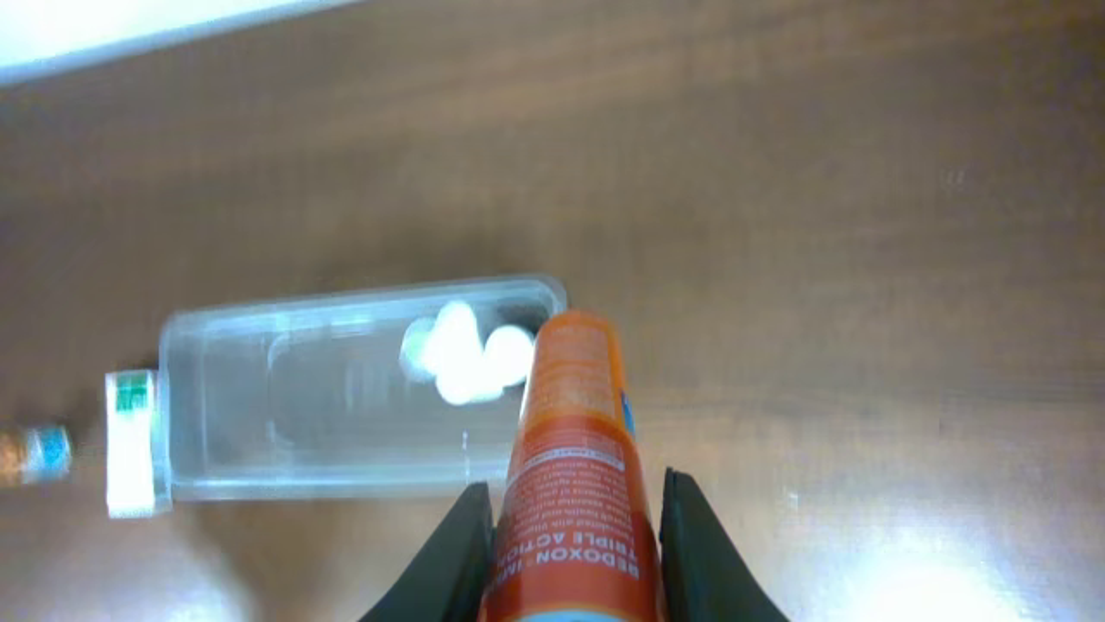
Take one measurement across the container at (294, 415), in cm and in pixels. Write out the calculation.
Real size ≈ 17.6 cm
Opposite edges: (331, 296), (343, 495)
Apparent size = sqrt((343 - 331)^2 + (495 - 296)^2) = 199 px
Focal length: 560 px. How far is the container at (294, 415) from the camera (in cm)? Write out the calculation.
Depth = focal length * real size / apparent size = 560 * 17.6 / 199 = 49.5 cm
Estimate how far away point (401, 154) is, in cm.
51.3
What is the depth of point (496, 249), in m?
0.485
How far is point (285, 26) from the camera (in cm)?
55.4
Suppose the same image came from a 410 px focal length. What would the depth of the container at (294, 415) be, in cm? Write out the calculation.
Depth = focal length * real size / apparent size = 410 * 17.6 / 199 = 36.3 cm
